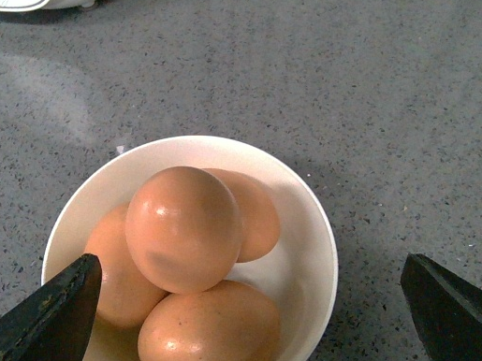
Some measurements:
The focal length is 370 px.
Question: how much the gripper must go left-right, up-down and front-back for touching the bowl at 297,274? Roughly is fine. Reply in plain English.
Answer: About 1 inch to the right, 2 inches down and 2 inches forward.

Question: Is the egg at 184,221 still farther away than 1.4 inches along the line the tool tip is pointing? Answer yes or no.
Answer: No

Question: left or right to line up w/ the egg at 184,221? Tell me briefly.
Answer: Left, no doubt.

